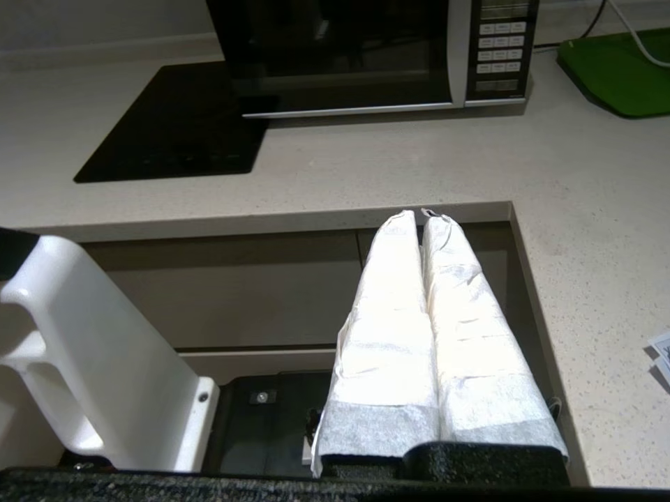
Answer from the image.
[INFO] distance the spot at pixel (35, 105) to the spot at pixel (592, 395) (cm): 117.0
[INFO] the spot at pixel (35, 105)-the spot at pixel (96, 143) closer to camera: spot at pixel (96, 143)
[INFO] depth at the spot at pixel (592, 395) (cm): 41.0
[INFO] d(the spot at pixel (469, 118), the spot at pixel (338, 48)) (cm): 24.7
